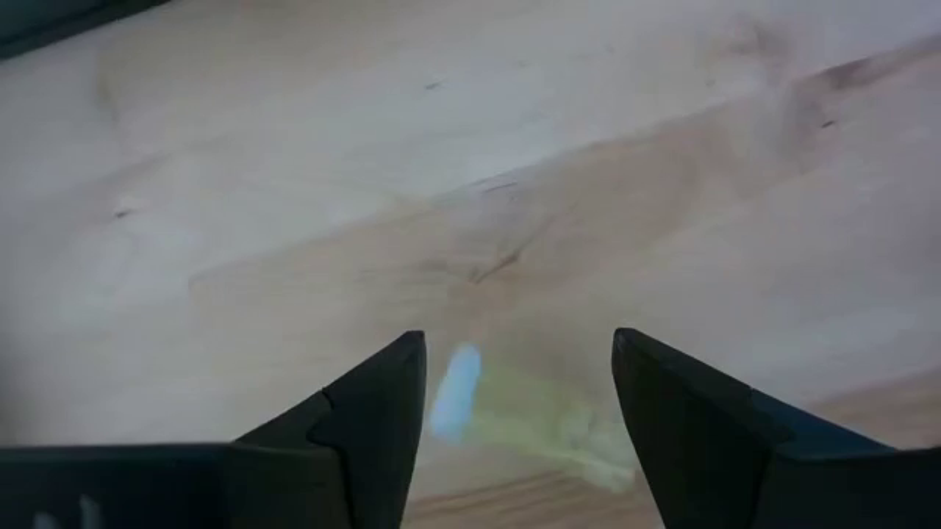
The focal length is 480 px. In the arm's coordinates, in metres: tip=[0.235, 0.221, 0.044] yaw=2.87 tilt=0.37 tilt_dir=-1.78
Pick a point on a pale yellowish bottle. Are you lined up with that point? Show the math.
Pale yellowish bottle: at (506, 415)
Going straight down, the gripper lands at: (509, 328)
Gap right in the image ≈ -0.001 m
Gap up in the image ≈ -0.029 m
Image right, in the arm's axes = (cos(yaw), sin(yaw)) = (cos(2.87), sin(2.87)) = (-0.963, 0.268)
Image up, in the arm's axes = (-sin(yaw), cos(yaw)) = (-0.268, -0.963)
Move = gap right * image right + gap up * image up = -0.001 * (-0.963, 0.268) + (-0.029) * (-0.268, -0.963) = (0.009, 0.028) m
New position = tip + move = (0.235, 0.221) + (0.009, 0.028) = (0.244, 0.249) m
Distance to move = sqrt(0.009^2 + 0.028^2) = 0.029 m
Lined up (within 0.02 m)? 0.029 >= 0.02, so no
